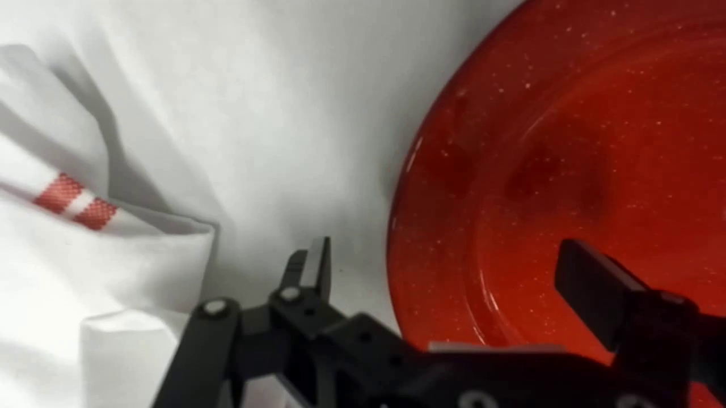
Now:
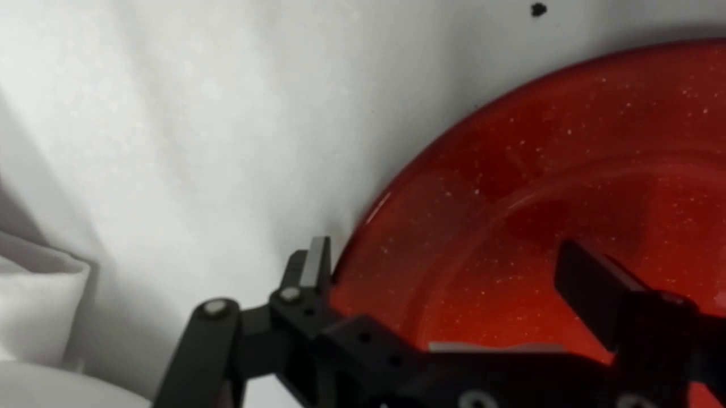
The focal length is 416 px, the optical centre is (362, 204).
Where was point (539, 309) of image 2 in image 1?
[639, 221]
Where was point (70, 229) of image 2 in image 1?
[191, 195]
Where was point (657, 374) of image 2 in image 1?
on the gripper
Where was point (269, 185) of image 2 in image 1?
[375, 132]
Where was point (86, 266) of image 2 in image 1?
[211, 228]
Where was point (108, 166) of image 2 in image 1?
[224, 132]
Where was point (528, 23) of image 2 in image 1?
out of view
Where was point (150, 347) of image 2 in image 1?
hidden
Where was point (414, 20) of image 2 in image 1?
out of view
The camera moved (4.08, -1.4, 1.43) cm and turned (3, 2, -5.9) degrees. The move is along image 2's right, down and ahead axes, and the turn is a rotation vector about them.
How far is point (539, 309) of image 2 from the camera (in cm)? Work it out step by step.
In image 1: (639, 221)
Lens distortion: small
Corrected for the turn = (639, 221) rotated by (-3, -2, 5.9) degrees = (616, 269)
Parallax in x = 616 − 539 = 77 px
Pixels from centre = 616 − 362 = 254 px
Depth = (focal length × move right − pixels from centre × move ahead) ÷ parallax = (416 × 4.08 − 254 × 1.43) ÷ 77 = (1697.28 − 363.22) ÷ 77 = 1334.06 ÷ 77 = 17.3 cm
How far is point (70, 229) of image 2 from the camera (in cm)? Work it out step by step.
In image 1: (191, 195)
Lens distortion: small
Corrected for the turn = (191, 195) rotated by (-3, -2, 5.9) degrees = (175, 198)
Parallax in x = 175 − 70 = 105 px
Pixels from centre = 175 − 362 = -187 px
Depth = (focal length × move right − pixels from centre × move ahead) ÷ parallax = (416 × 4.08 − (-187) × 1.43) ÷ 105 = (1697.28 − (-267.41)) ÷ 105 = 1964.69 ÷ 105 = 18.7 cm
